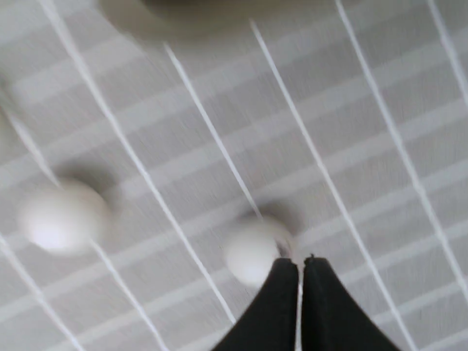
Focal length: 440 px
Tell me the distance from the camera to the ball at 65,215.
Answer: Close to 8.7 in.
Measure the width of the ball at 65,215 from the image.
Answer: That'd be about 1.5 in.
